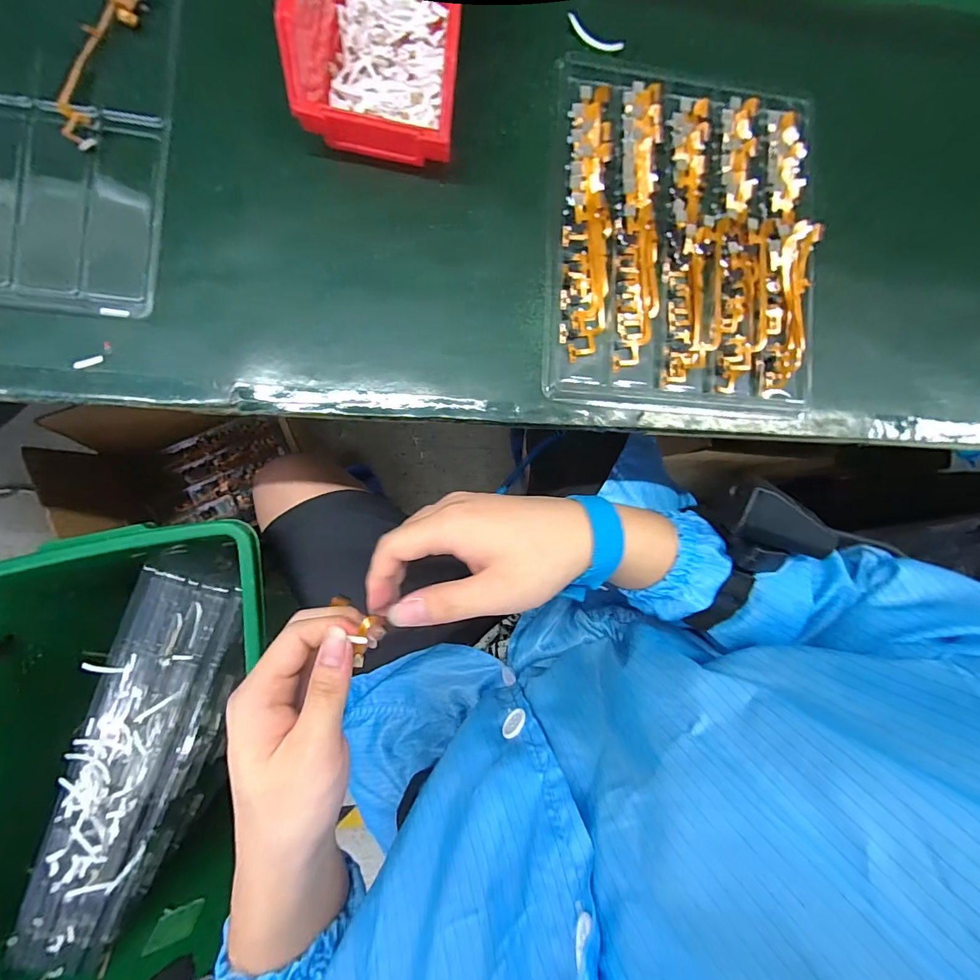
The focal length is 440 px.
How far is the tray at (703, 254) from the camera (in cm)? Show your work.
Edge pixels: (680, 79), (680, 403)
Real span ≈ 26.1 cm
Span in the image = 403 - 79 = 324 px
Depth = focal length · real span / span in the image = 440 · 26.1 / 324 = 35.4 cm
